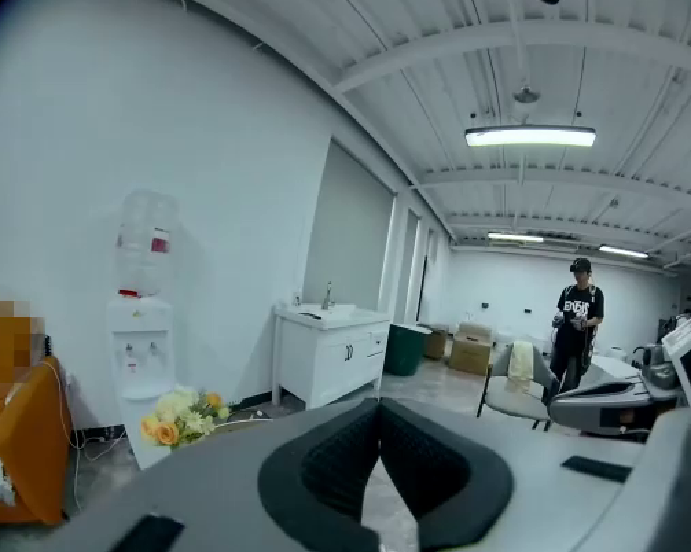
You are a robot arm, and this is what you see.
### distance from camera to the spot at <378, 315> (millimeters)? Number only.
1896

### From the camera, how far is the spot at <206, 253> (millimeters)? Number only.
1189

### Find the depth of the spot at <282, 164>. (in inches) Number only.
60

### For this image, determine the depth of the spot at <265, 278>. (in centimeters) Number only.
150

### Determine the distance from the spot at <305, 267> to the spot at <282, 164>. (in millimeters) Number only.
840

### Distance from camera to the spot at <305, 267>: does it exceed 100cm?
Yes

